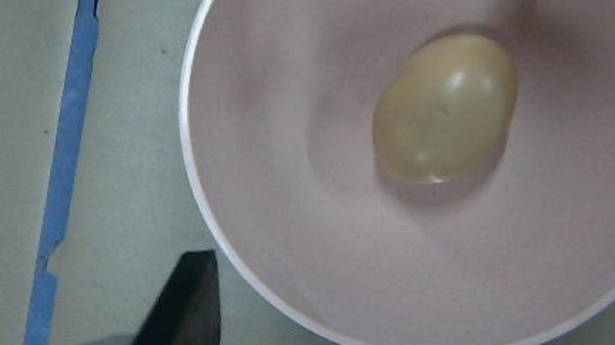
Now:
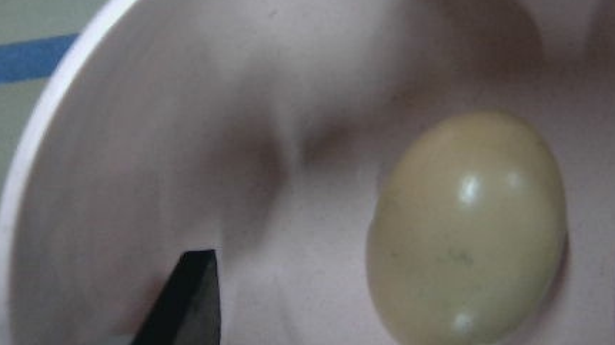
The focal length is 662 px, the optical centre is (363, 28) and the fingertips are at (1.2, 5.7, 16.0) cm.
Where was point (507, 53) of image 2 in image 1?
[509, 11]
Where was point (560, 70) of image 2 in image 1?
[540, 34]
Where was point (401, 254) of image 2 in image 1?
[400, 106]
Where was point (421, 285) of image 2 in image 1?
[405, 128]
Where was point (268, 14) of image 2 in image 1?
out of view
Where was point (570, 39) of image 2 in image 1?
[553, 16]
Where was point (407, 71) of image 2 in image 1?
[442, 1]
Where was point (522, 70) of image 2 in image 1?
[516, 26]
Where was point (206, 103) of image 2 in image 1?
out of view
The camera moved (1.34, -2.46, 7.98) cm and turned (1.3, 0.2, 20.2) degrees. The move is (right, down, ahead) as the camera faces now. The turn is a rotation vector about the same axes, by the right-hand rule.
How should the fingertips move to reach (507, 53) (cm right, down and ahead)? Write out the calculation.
Match in image 1: (509, 11)
Lens distortion: small
Corrected for the turn = (509, 11) rotated by (-1.3, -0.2, -20.2) degrees = (494, -23)
Disparity in y = -23 - 53 = -76 px
Pixels from centre = -23 - 28 = -51 px
Depth = (focal length · move down - pixels from centre · move ahead) / disparity = (662 · (-2.46) - (-51) · 7.98) / (-76) = (-1628.52 - (-406.98)) / (-76) = -1221.54 / (-76) = 16.1 cm
Right of the camera = (x - centre x) · depth / focal length = (507 - 363) · 16.1 / 662 = 3.5 cm
Down from the camera = (y - centre y) · depth / focal length = (53 - 28) · 16.1 / 662 = 0.6 cm
From the fingertips = (right, down, depth) - fingertips = (3.5, 0.6, 16.1) - (1.2, 5.7, 16.0) = (2.3, -5.1, 0.1) cm
Would closing now pinch that exact spot? no
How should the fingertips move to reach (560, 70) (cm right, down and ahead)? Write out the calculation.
Match in image 1: (540, 34)
Lens distortion: small
Corrected for the turn = (540, 34) rotated by (-1.3, -0.2, -20.2) degrees = (531, -12)
Disparity in y = -12 - 70 = -82 px
Pixels from centre = -12 - 28 = -40 px
Depth = (focal length · move down - pixels from centre · move ahead) / disparity = (662 · (-2.46) - (-40) · 7.98) / (-82) = (-1628.52 - (-319.2)) / (-82) = -1309.32 / (-82) = 16.0 cm
Right of the camera = (x - centre x) · depth / focal length = (560 - 363) · 16.0 / 662 = 4.8 cm
Down from the camera = (y - centre y) · depth / focal length = (70 - 28) · 16.0 / 662 = 1.0 cm
From the fingertips = (right, down, depth) - fingertips = (4.8, 1.0, 16.0) - (1.2, 5.7, 16.0) = (3.6, -4.7, 0.0) cm
Would closing now pinch that exact spot? no
